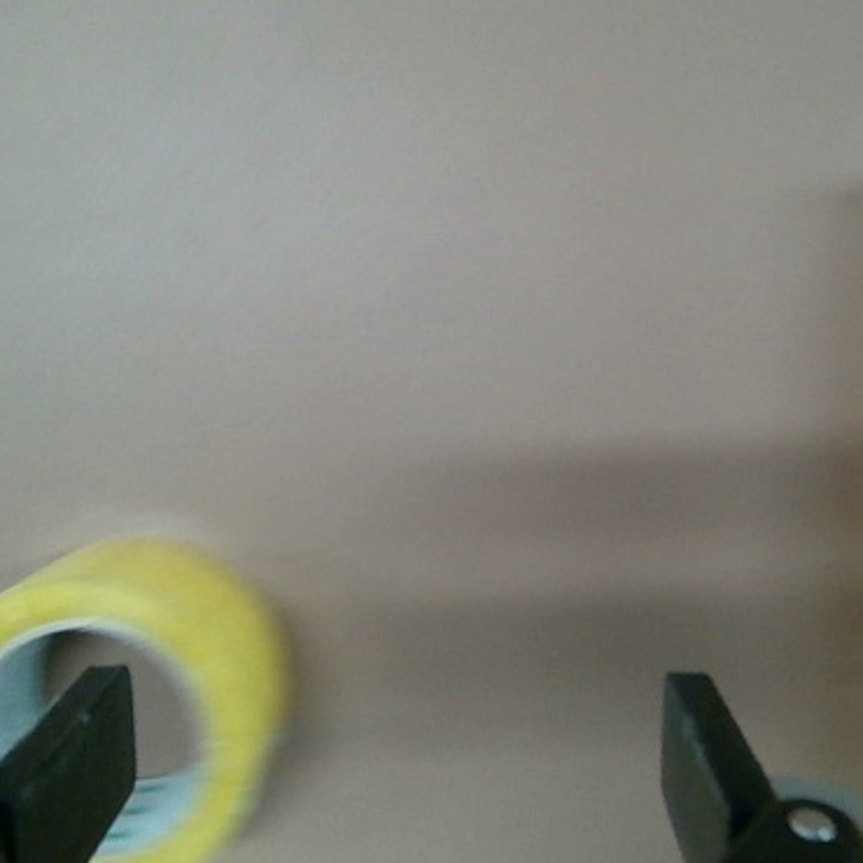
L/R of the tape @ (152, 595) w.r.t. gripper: Left.
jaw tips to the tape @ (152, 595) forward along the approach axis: 122 mm.
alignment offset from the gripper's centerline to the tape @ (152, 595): Left 89 mm and down 28 mm.
